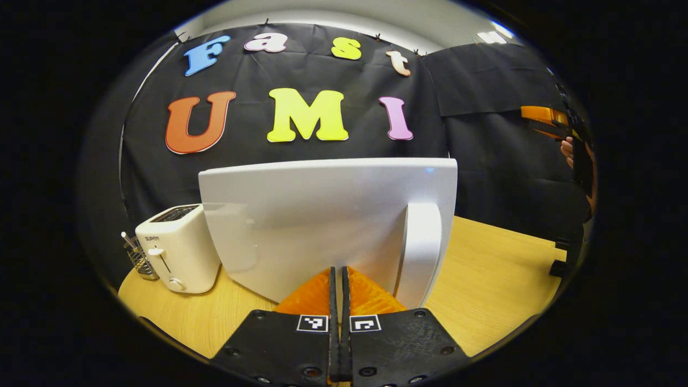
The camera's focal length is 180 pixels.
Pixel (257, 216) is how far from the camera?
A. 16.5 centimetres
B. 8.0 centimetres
A
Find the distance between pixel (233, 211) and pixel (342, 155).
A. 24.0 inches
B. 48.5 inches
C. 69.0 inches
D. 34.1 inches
A
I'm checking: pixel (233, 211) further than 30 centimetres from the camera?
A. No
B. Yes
A
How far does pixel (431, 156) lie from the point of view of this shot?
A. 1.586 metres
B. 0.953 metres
B
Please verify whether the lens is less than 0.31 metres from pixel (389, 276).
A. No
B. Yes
B
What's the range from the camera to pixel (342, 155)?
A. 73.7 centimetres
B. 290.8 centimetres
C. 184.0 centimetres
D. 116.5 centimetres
A
